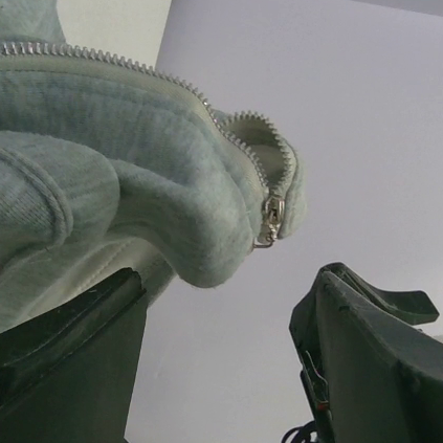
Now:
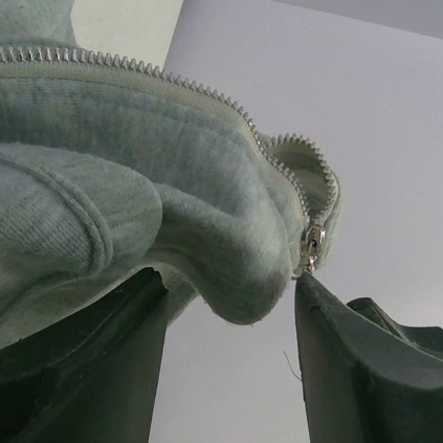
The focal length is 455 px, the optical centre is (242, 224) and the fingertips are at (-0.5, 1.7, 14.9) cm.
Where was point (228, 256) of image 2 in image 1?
[184, 223]
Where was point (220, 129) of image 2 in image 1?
[175, 109]
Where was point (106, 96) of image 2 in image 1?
[70, 84]
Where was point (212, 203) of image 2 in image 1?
[165, 176]
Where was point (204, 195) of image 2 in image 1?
[161, 169]
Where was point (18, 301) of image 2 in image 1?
[0, 273]
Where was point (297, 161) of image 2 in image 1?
[256, 137]
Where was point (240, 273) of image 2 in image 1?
[196, 239]
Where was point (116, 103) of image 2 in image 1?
[80, 90]
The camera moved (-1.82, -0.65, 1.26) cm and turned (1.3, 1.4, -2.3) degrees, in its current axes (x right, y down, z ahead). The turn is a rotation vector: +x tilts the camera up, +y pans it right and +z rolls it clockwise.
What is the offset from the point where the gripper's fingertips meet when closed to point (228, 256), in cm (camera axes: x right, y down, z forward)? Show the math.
Same point in image 1: (184, 223)
Lens distortion: small
Without the rotation = (184, 223) rotated by (-1.3, -1.4, 2.3) degrees = (173, 231)
Shift in x = 173 - 228 = -55 px
Pixels from centre = 173 - 242 = -69 px
Depth = (focal length * move right - pixels from centre * move ahead) / shift = (455 * (-1.82) - (-69) * 1.26) / (-55) = (-828.1 - (-86.94)) / (-55) = -741.16 / (-55) = 13.5 cm
Right of the camera = (x - centre x) * depth / focal length = (228 - 242) * 13.5 / 455 = -0.4 cm
Down from the camera = (y - centre y) * depth / focal length = (256 - 224) * 13.5 / 455 = 0.9 cm
Offset = (right, down, depth) - fingertips = (-0.4, 0.9, 13.5) - (-0.5, 1.7, 14.9) = (0.1, -0.8, -1.4) cm
If I closed now, would that point be between the fingertips? maybe
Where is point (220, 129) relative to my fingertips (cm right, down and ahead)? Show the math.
Same point in image 1: (175, 109)
Lens distortion: small
Without the rotation = (175, 109) rotated by (-1.3, -1.4, 2.3) degrees = (168, 117)
Shift in x = 168 - 220 = -52 px
Pixels from centre = 168 - 242 = -74 px
Depth = (focal length * move right - pixels from centre * move ahead) / shift = (455 * (-1.82) - (-74) * 1.26) / (-52) = (-828.1 - (-93.24)) / (-52) = -734.86 / (-52) = 14.1 cm
Right of the camera = (x - centre x) * depth / focal length = (220 - 242) * 14.1 / 455 = -0.7 cm
Down from the camera = (y - centre y) * depth / focal length = (129 - 224) * 14.1 / 455 = -2.9 cm
Offset = (right, down, depth) - fingertips = (-0.7, -2.9, 14.1) - (-0.5, 1.7, 14.9) = (-0.2, -4.6, -0.8) cm
If I closed now, would that point be between the fingertips? no
